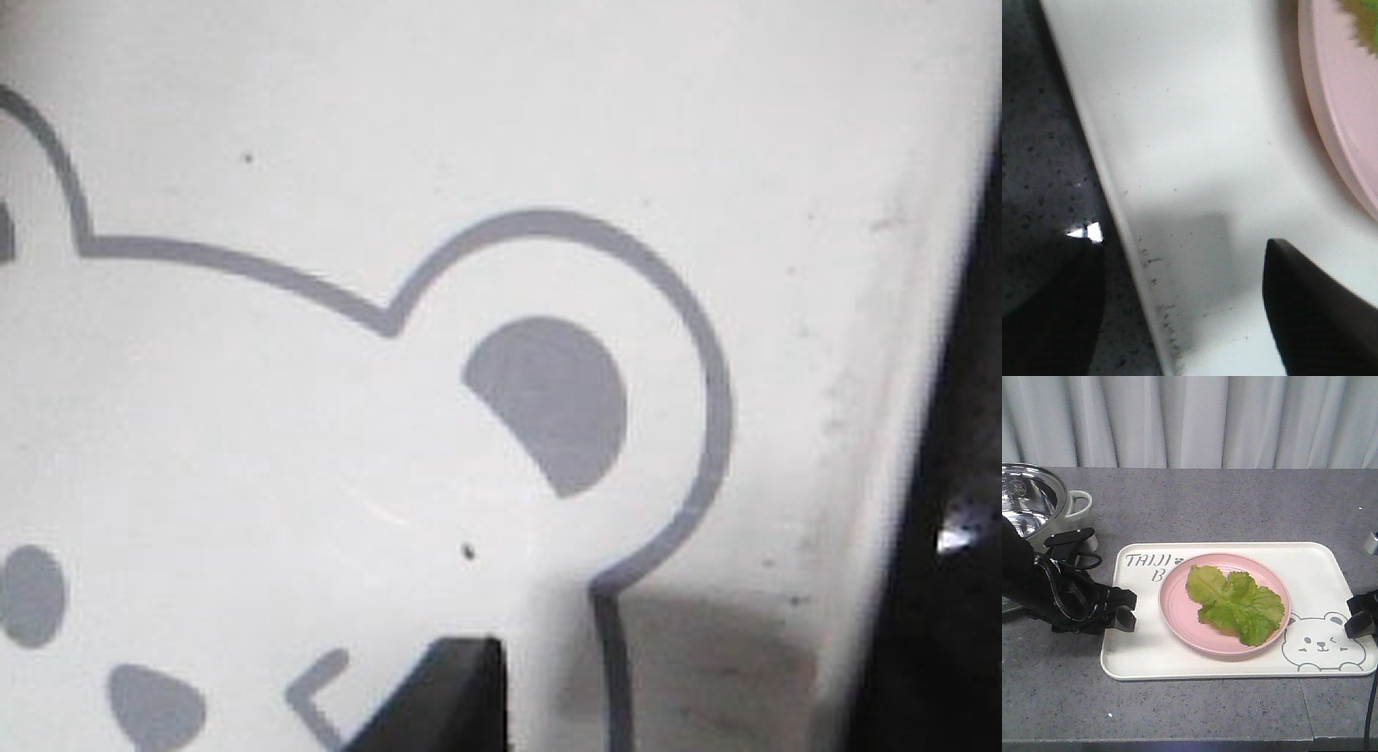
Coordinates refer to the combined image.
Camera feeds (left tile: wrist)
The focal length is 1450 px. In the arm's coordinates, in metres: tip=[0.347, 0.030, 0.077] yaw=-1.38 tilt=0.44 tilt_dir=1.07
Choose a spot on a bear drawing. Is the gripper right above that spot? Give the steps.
Bear drawing: at (136, 548)
Where the gripper would land: (719, 719)
Gap right in the image ≈ -0.061 m
Gap up in the image ≈ 0.010 m
Image right, in the arm's axes = (cos(yaw), sin(yaw)) = (cos(-1.38), sin(-1.38)) = (0.190, -0.982)
Image up, in the arm's axes = (-sin(yaw), cos(yaw)) = (0.982, 0.190)
Move = gap right * image right + gap up * image up = -0.061 * (0.190, -0.982) + 0.010 * (0.982, 0.190) = (-0.002, 0.062) m
New position = tip + move = (0.347, 0.030) + (-0.002, 0.062) = (0.345, 0.092) m
Distance to move = sqrt((-0.002)^2 + 0.062^2) = 0.062 m
Lined up (within 0.02 m)? 0.062 >= 0.02, so no
